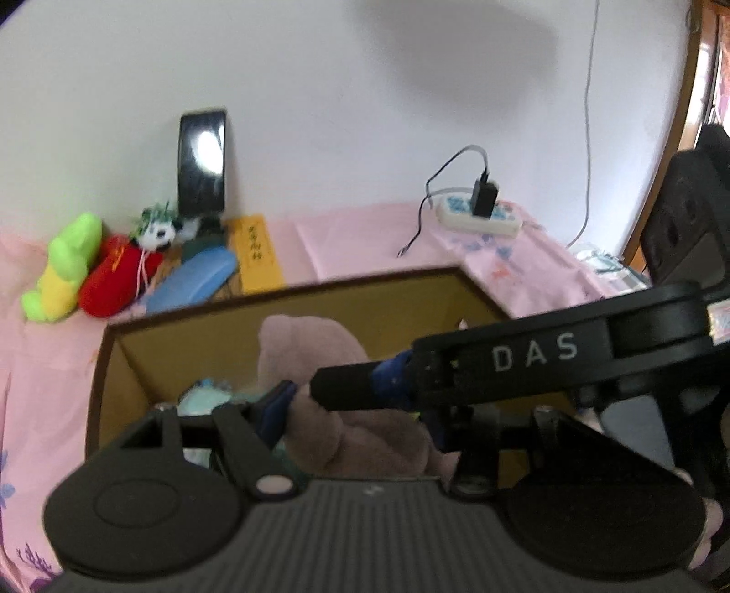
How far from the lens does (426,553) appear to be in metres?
0.04

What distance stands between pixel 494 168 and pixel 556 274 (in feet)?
0.99

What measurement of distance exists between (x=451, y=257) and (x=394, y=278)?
0.27 metres

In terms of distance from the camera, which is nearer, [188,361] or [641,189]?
[188,361]

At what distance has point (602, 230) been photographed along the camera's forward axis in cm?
107.0

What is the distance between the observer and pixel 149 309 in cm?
31.1

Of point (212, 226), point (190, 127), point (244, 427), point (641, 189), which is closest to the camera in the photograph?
point (244, 427)

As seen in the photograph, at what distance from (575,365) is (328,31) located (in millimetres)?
548

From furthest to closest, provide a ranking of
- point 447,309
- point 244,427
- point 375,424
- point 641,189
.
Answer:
point 641,189, point 447,309, point 375,424, point 244,427

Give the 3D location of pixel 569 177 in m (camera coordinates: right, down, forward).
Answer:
(0.557, -0.361, 0.815)

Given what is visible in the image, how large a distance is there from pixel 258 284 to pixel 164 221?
172 mm

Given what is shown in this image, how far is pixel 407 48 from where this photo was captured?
451 millimetres

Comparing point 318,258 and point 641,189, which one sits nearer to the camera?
point 318,258

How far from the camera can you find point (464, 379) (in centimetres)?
8.0

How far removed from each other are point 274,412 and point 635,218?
5.366 feet

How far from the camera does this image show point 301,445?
120 millimetres

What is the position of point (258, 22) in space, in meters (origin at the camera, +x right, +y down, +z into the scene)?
(-0.169, -0.402, 0.339)

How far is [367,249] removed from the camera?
1.702ft

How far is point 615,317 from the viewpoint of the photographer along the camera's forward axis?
2.29 inches

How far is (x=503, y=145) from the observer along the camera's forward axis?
660 mm

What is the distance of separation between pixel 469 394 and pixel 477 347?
0.01 meters

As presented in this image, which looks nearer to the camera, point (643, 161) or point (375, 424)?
point (375, 424)

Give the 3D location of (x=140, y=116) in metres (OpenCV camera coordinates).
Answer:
(-0.344, -0.273, 0.349)
